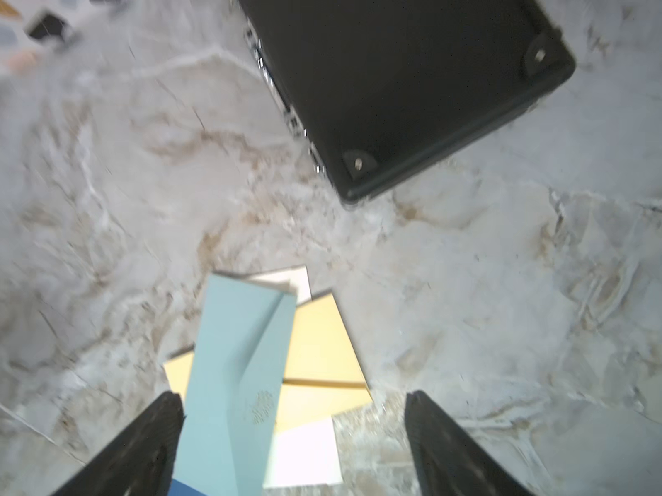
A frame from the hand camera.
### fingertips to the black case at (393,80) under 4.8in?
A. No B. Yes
A.

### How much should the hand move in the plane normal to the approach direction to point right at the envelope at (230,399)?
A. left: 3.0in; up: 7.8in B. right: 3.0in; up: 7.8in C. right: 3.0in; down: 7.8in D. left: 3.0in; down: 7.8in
D.

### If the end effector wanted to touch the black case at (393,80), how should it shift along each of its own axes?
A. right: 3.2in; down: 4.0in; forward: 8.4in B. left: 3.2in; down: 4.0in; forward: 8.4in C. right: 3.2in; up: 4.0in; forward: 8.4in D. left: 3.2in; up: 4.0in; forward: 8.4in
C.

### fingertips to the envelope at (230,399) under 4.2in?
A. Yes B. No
B.

